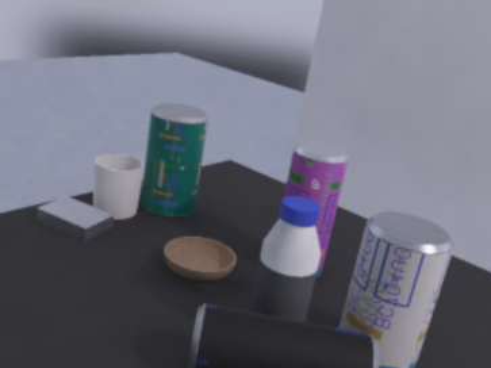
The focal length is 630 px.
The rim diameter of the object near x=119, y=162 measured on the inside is 51 mm.
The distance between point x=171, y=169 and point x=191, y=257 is 112 mm.
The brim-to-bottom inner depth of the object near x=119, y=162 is 53 mm.
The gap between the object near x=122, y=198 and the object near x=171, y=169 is 5 mm.
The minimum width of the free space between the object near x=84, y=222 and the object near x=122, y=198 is 13 mm.
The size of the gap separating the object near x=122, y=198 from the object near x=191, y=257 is 89 mm.
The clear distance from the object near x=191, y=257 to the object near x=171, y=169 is 76 mm.
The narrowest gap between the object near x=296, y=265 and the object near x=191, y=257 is 64 mm.
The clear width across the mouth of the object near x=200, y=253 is 68 mm.
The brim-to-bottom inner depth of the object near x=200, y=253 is 15 mm.
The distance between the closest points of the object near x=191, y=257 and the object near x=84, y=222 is 80 mm.
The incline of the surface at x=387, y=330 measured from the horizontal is 90°.
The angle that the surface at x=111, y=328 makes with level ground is 0°.
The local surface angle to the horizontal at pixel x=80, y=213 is 0°.
